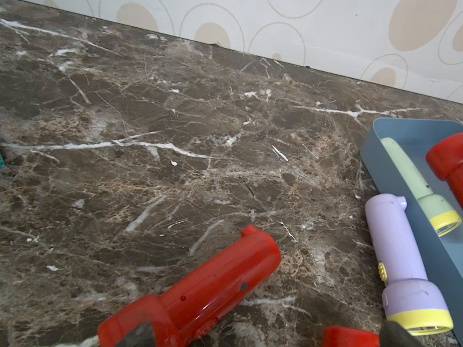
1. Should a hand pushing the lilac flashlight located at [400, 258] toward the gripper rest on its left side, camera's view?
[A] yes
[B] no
[B] no
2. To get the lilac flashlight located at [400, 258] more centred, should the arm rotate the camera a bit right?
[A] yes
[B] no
[A] yes
